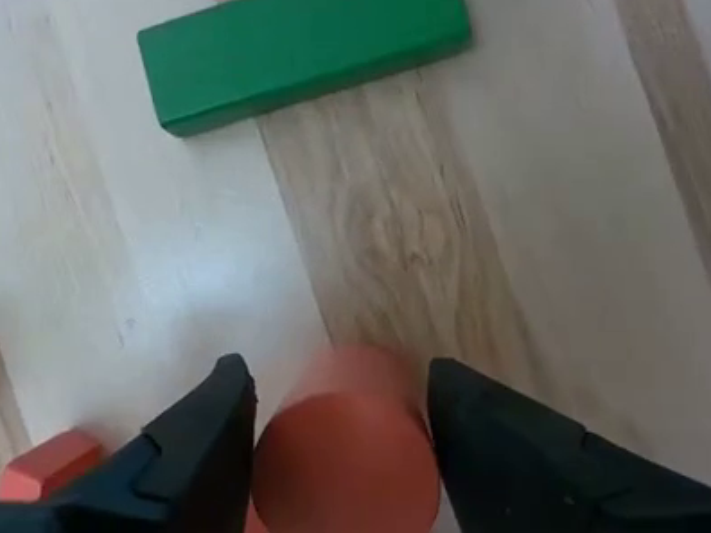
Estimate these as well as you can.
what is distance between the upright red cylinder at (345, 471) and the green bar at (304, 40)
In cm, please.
9.5
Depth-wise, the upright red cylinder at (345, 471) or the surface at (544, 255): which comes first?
upright red cylinder at (345, 471)
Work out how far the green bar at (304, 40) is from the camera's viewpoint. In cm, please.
13.4
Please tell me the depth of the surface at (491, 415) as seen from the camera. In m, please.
0.082
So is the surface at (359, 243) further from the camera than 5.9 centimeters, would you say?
yes
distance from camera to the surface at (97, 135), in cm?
14.8
